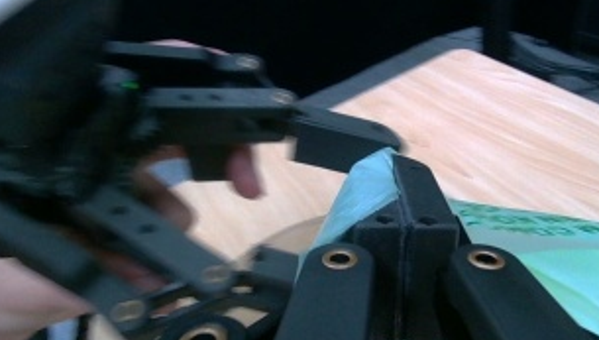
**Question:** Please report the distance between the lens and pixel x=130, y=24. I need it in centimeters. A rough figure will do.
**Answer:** 116 cm

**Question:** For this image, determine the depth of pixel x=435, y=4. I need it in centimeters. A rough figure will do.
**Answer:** 155 cm

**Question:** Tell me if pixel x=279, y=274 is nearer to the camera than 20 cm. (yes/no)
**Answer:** Yes

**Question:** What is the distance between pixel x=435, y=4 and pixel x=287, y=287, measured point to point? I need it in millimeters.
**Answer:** 1666 mm

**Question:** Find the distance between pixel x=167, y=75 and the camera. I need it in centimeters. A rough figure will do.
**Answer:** 16 cm

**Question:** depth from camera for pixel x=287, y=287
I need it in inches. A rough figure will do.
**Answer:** 4 in

